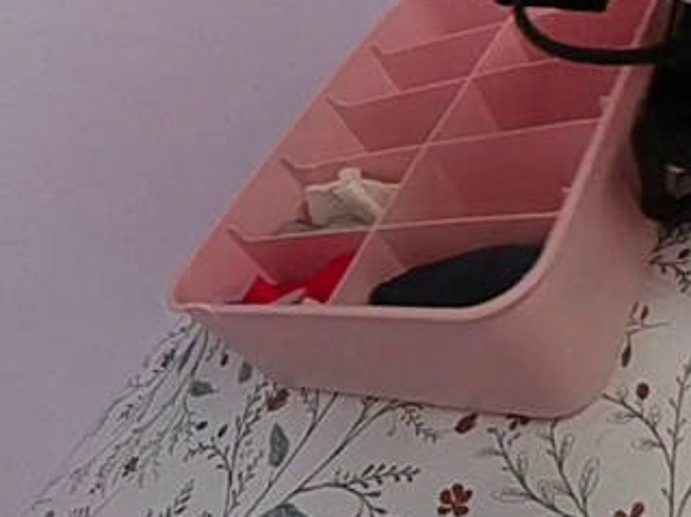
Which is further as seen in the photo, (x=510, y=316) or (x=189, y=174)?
(x=189, y=174)

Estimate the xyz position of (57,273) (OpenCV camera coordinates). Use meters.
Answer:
(-0.209, 0.009, 0.508)

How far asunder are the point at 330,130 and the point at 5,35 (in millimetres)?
238

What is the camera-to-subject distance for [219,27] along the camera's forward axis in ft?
1.791

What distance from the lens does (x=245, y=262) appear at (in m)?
0.414

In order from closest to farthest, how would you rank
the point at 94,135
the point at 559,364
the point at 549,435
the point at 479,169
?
the point at 559,364
the point at 549,435
the point at 479,169
the point at 94,135

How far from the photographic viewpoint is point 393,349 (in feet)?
0.985

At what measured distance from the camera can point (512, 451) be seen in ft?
0.969

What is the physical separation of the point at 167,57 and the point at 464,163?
0.265 m

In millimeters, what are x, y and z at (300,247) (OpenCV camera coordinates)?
(-24, -6, 393)

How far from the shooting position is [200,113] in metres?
0.549

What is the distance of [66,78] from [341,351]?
30.5 centimetres

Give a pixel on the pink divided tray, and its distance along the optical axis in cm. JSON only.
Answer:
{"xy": [512, 342], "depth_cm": 25.7}

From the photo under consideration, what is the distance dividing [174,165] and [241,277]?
0.566 feet

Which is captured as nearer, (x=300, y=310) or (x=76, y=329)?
(x=300, y=310)

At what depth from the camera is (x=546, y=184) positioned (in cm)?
36.4

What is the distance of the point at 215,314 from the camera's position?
35.4cm

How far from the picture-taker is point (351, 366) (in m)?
0.338
